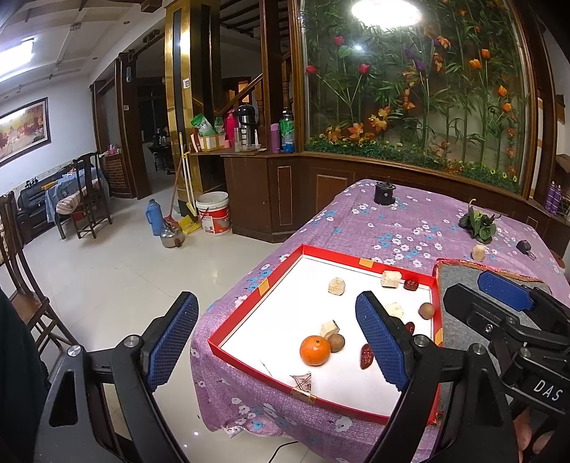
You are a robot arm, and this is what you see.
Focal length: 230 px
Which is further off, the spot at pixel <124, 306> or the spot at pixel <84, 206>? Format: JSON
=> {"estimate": "spot at pixel <84, 206>"}
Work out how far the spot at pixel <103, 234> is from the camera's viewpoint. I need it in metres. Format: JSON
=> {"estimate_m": 2.10}
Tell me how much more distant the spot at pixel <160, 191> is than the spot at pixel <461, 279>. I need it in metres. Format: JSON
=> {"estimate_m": 3.05}
